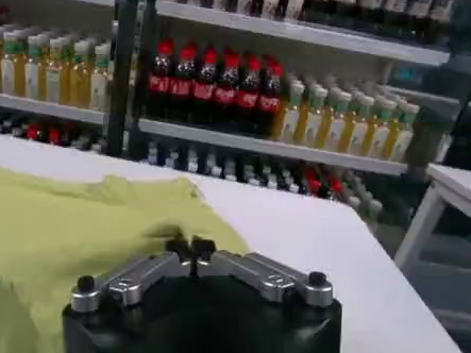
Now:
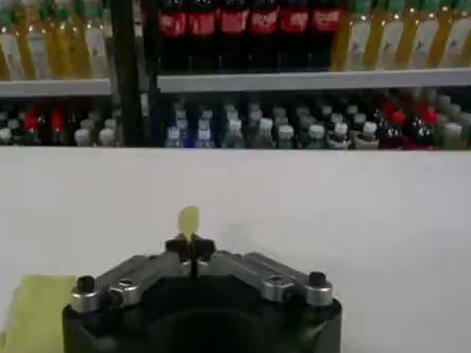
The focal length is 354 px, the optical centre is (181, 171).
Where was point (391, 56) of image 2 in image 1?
[312, 139]
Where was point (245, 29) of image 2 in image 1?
[210, 97]
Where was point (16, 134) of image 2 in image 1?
hidden
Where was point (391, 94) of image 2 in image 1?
[318, 167]
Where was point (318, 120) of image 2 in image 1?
[258, 176]
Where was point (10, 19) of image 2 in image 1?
[37, 54]
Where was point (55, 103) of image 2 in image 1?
[54, 124]
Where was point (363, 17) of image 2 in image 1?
[295, 107]
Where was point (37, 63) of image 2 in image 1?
[50, 89]
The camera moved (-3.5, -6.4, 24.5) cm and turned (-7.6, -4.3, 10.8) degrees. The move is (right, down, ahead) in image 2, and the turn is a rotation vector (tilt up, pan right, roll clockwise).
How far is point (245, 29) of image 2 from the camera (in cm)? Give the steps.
In image 1: (210, 97)
Lens distortion: small
Corrected for the turn = (210, 97) rotated by (7.6, 4.3, -10.8) degrees = (219, 39)
Shift in x = 219 - 245 = -26 px
Pixels from centre = 219 - 181 = 38 px
Depth = (focal length × move right - pixels from centre × move ahead) / shift = (354 × (-3.5) - 38 × 24.5) / (-26) = (-1239 - 931) / (-26) = -2170 / (-26) = 83.5 cm
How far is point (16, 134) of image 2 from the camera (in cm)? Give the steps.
In image 1: hidden, so can't triangulate
Depth ≈ 100.4 cm
